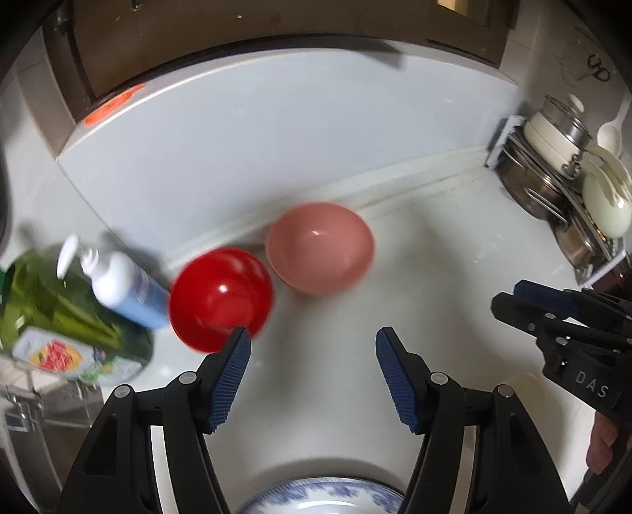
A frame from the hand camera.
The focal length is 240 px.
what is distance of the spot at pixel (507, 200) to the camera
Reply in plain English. Estimated at 36.9 cm.
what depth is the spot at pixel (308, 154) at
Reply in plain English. I'd estimate 24.0 cm.
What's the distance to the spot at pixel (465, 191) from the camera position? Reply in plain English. It's roughly 37.2 cm from the lens.
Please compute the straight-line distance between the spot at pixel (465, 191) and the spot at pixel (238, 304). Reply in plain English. Just about 42.8 cm.
